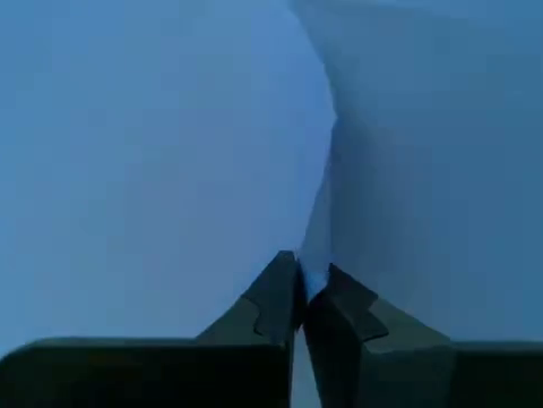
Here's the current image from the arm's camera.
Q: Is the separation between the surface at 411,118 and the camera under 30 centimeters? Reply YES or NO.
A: YES
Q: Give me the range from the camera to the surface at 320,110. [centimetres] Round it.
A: 13 centimeters
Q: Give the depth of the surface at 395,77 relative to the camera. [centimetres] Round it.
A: 13 centimeters
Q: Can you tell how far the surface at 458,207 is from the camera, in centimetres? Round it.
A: 13 centimeters
